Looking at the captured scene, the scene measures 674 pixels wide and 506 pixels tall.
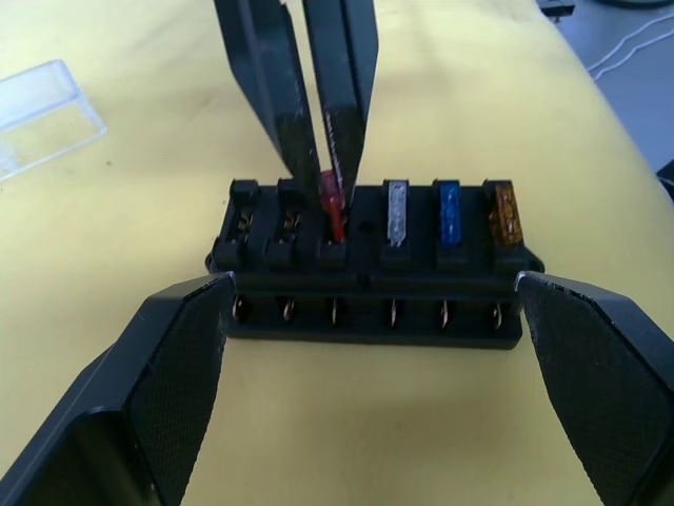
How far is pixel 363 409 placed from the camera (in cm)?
11.8

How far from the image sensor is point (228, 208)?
5.25 inches

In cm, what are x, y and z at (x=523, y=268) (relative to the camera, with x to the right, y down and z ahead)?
(4.9, 0.4, 10.9)

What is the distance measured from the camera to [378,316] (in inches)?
4.95

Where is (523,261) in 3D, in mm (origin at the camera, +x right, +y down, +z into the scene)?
(50, 3, 109)

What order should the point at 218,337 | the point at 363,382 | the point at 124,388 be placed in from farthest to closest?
the point at 363,382 → the point at 218,337 → the point at 124,388

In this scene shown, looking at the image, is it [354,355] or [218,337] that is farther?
[354,355]

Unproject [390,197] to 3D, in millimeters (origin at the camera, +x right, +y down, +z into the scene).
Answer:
(16, -16, 123)

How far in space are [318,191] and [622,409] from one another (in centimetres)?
8.1

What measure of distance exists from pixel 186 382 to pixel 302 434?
52 millimetres

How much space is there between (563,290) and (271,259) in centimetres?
7.3

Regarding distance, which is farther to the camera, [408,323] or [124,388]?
[408,323]

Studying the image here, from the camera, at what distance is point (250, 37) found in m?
0.09

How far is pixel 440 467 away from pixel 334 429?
0.03 meters

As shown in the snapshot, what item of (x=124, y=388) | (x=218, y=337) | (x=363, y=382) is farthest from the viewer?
(x=363, y=382)

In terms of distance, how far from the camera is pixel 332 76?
9.0 centimetres

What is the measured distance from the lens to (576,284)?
8.5cm

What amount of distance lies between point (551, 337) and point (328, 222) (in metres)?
0.07

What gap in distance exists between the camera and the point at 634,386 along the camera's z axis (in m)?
0.06

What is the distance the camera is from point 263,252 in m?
0.12

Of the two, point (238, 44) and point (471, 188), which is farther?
point (471, 188)

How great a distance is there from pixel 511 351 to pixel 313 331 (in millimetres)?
60

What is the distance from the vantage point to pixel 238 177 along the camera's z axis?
6.63 inches
